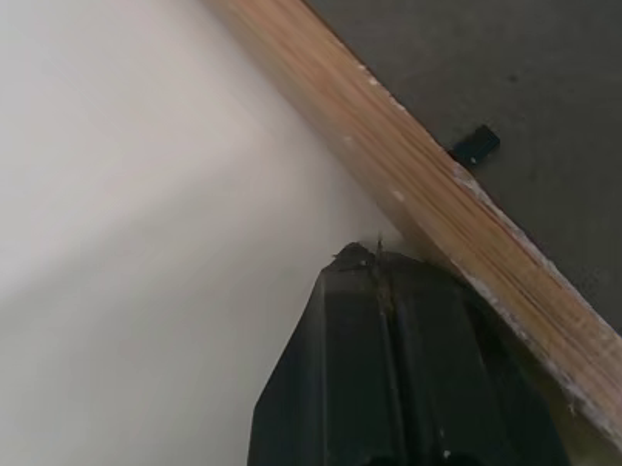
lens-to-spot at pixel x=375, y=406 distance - 6.1 cm
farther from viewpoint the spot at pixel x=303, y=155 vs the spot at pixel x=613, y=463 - The spot at pixel x=303, y=155
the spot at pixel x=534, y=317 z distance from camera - 7.7 cm
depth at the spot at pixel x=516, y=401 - 6.6 cm
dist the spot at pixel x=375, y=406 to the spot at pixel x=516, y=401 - 1.7 cm
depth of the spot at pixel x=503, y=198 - 8.7 cm
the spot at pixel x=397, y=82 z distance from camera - 9.4 cm
